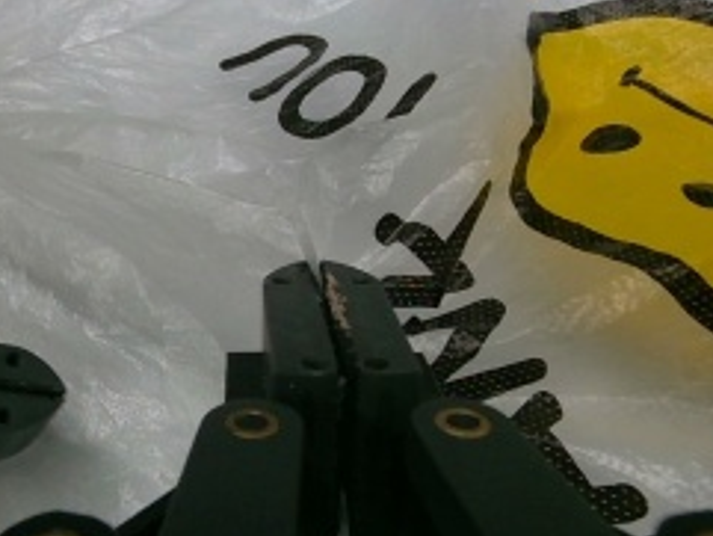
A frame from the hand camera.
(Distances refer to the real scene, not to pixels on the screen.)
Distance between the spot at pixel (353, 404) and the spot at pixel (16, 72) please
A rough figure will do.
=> about 17 cm
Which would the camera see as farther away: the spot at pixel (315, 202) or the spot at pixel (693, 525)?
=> the spot at pixel (315, 202)
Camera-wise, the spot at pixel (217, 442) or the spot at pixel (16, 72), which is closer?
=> the spot at pixel (217, 442)
